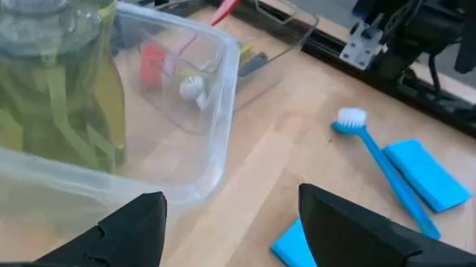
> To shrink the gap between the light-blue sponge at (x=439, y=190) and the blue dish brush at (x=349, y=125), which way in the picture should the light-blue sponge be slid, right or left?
left
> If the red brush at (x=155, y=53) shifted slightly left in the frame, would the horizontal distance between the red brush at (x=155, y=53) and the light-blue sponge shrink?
no
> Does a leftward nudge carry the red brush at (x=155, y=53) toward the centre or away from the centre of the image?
away from the centre
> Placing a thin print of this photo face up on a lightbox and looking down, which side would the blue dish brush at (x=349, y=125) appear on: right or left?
right
